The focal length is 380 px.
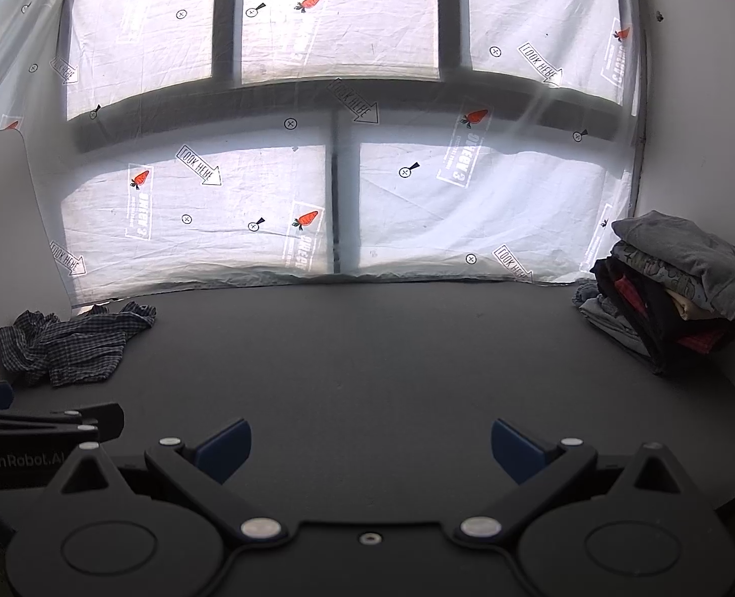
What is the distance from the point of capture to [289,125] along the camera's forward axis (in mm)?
749

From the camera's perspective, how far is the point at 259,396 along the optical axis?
20.78 inches

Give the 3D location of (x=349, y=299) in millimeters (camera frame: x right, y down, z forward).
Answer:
(-40, 2, 824)

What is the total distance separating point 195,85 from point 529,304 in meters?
0.916

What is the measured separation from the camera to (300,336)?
0.685 m

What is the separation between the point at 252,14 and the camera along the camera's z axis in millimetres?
636

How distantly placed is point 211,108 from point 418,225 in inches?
21.90

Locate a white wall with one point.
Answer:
(709, 104)

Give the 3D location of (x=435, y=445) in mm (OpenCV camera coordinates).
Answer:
(86, 184, 442)

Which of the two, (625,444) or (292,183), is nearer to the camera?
(625,444)

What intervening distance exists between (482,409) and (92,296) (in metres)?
0.986

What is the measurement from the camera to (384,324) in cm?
72.1

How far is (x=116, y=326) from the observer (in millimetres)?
655

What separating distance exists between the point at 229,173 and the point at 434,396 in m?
0.657

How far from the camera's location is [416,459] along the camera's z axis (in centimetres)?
42.3

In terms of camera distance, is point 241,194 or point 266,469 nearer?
point 266,469

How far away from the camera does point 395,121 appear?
754mm

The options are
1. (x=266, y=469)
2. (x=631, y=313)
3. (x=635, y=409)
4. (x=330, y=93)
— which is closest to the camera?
(x=266, y=469)
